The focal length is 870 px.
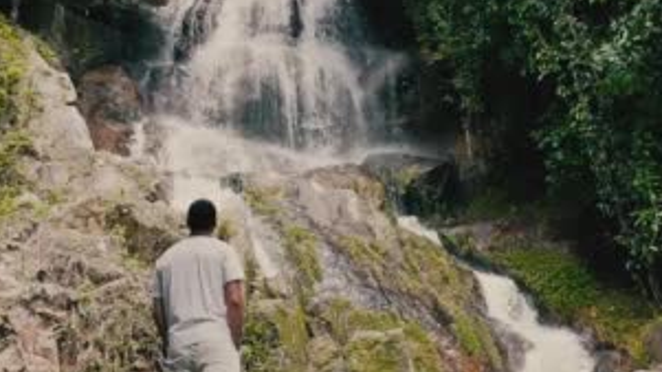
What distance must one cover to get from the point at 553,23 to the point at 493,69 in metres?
2.12

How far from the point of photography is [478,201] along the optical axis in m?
16.6

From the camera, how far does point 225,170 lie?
16.5 m

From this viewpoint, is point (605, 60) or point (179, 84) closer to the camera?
point (605, 60)

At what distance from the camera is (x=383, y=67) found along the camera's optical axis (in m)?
20.0

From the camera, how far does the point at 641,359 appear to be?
10.9m

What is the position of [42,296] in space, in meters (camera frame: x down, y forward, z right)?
(0.90, 7.07, -2.37)

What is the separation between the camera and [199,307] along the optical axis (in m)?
5.20

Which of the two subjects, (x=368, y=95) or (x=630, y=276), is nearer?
(x=630, y=276)

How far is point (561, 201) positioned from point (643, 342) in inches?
182

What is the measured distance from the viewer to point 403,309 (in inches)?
444

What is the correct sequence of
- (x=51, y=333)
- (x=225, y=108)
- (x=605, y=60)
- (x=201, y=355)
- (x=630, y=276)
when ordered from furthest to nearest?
(x=225, y=108), (x=630, y=276), (x=605, y=60), (x=51, y=333), (x=201, y=355)

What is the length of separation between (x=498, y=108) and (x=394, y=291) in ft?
19.4

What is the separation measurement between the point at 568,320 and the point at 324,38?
10.00 meters

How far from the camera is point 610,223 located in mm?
14228

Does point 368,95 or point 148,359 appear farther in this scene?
point 368,95

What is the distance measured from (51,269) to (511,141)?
10841 millimetres

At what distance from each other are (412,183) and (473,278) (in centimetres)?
311

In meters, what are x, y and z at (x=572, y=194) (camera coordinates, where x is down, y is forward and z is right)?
(0.15, 14.96, 4.14)

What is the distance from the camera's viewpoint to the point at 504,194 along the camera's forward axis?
16.5 meters

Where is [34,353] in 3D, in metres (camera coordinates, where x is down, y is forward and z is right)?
(1.30, 6.69, -2.31)

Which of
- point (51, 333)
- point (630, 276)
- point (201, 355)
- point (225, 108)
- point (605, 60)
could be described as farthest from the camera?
point (225, 108)

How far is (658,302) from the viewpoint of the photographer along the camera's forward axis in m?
12.3
